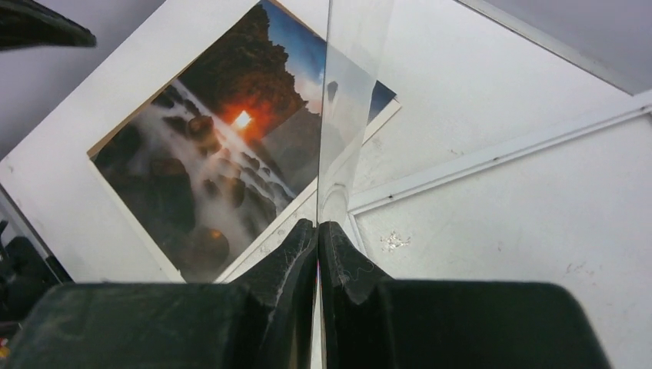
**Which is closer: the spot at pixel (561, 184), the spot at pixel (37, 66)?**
Closer: the spot at pixel (561, 184)

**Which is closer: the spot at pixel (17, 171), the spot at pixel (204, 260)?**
Closer: the spot at pixel (204, 260)

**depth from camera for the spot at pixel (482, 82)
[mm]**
Maybe 472 mm.

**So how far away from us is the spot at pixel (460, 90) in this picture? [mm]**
It's about 474 mm away.

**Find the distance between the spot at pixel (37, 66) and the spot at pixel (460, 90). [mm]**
Roughly 685 mm.

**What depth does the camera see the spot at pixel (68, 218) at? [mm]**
It's about 517 mm away.

